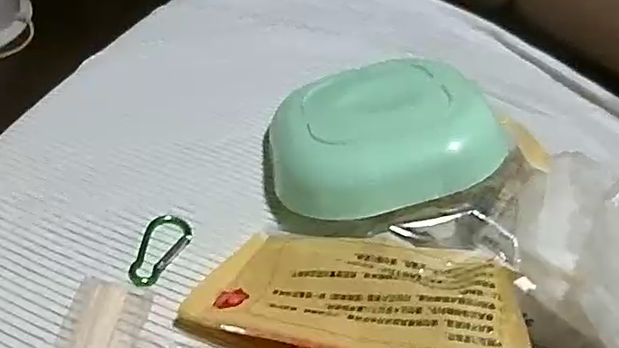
Seen from behind a backlit sign showing this photo, does the green carabiner appear to the right or left of the mint-green lid?

Right

With left and right reversed by mistake, which of the mint-green lid or the green carabiner would be picked as 'the one on the right'?

The green carabiner

Scanning upward from the bottom edge of the image, which of the green carabiner or the mint-green lid do you hit last?

The mint-green lid

